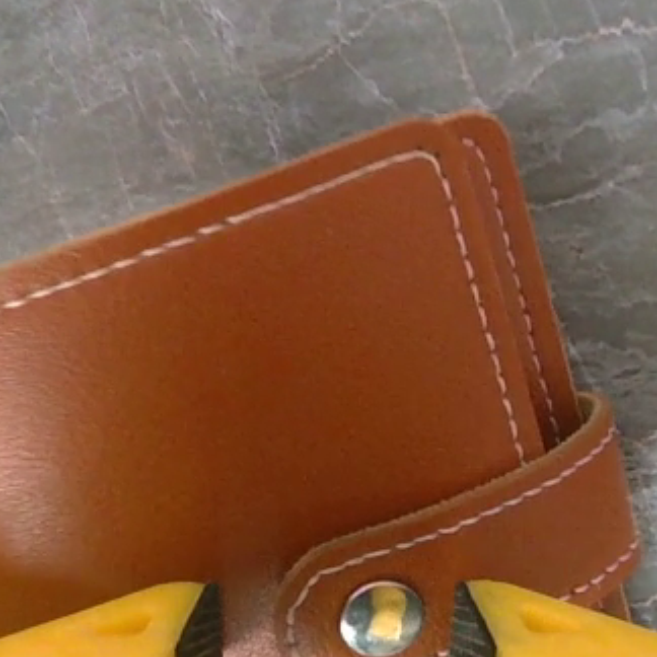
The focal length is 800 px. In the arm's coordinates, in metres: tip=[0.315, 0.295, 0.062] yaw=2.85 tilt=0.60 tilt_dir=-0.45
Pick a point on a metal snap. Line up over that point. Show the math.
Metal snap: at (380, 617)
Where the gripper would land: (335, 616)
Error right in the picture ≈ 0.005 m
Error up in the picture ≈ 0.001 m
Picture right, in the arm's axes = (cos(yaw), sin(yaw)) = (cos(2.85), sin(2.85)) = (-0.958, 0.287)
Picture up, in the arm's axes = (-sin(yaw), cos(yaw)) = (-0.287, -0.958)
Move = error right * picture right + error up * picture up = 0.005 * (-0.958, 0.287) + 0.001 * (-0.287, -0.958) = (-0.005, 0.000) m
New position = tip + move = (0.315, 0.295) + (-0.005, 0.000) = (0.310, 0.295) m
Length of the move = sqrt((-0.005)^2 + 0.000^2) = 0.005 m
Lined up to begin with (within 0.02 m)? 0.005 < 0.02, so yes
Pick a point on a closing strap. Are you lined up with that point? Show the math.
Closing strap: at (487, 518)
Where the gripper would land: (335, 616)
Error right in the picture ≈ 0.012 m
Error up in the picture ≈ 0.012 m
Picture right, in the arm's axes = (cos(yaw), sin(yaw)) = (cos(2.85), sin(2.85)) = (-0.958, 0.287)
Picture up, in the arm's axes = (-sin(yaw), cos(yaw)) = (-0.287, -0.958)
Move = error right * picture right + error up * picture up = 0.012 * (-0.958, 0.287) + 0.012 * (-0.287, -0.958) = (-0.015, -0.008) m
New position = tip + move = (0.315, 0.295) + (-0.015, -0.008) = (0.300, 0.287) m
Length of the move = sqrt((-0.015)^2 + (-0.008)^2) = 0.017 m
Lined up (within 0.02 m)? 0.017 < 0.02, so yes
